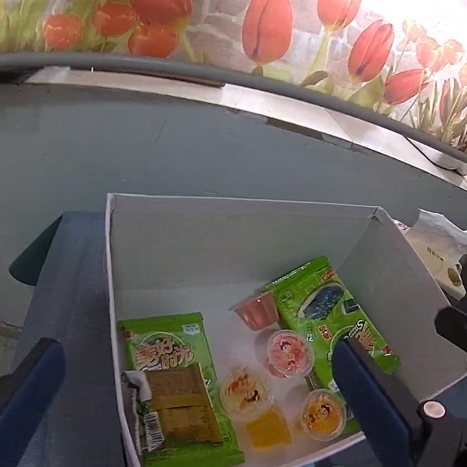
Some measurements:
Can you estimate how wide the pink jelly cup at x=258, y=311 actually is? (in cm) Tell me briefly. The pink jelly cup at x=258, y=311: about 3.7 centimetres.
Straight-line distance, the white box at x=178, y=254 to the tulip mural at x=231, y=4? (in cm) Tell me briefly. I get 27.7 centimetres.
